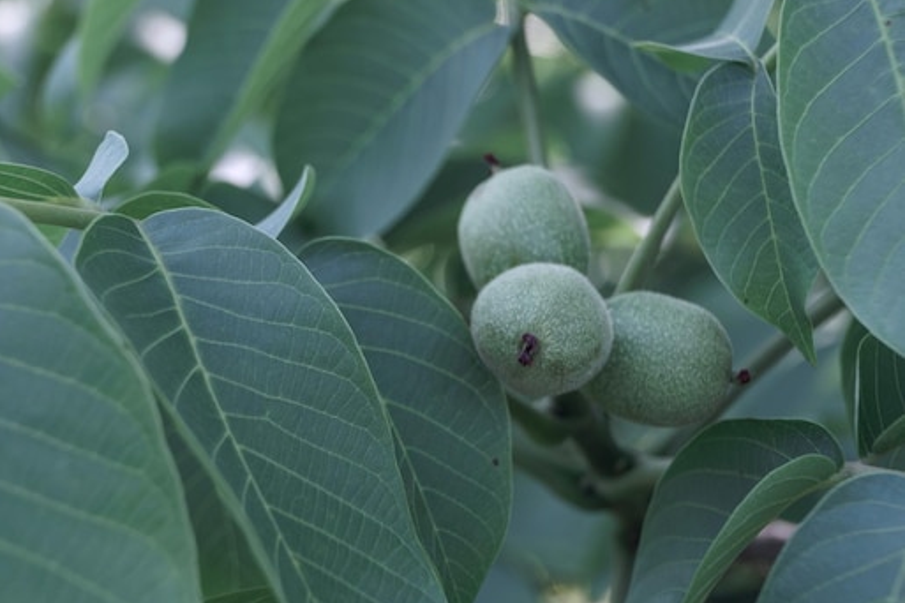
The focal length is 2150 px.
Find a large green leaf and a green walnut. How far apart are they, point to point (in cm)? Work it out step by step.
Large green leaf: at (431, 406), depth ≈ 52.6 cm
Green walnut: at (664, 362), depth ≈ 54.3 cm
Offset across the image ≈ 6.0 cm
Depth offset = 54.3 − 52.6 = 1.7 cm
Total distance = √(offset across the image² + depth offset²) = √(6.0² + 1.7²) = 6.2 cm
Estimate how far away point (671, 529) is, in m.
0.52
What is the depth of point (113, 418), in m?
0.42
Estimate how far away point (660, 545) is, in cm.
52.0
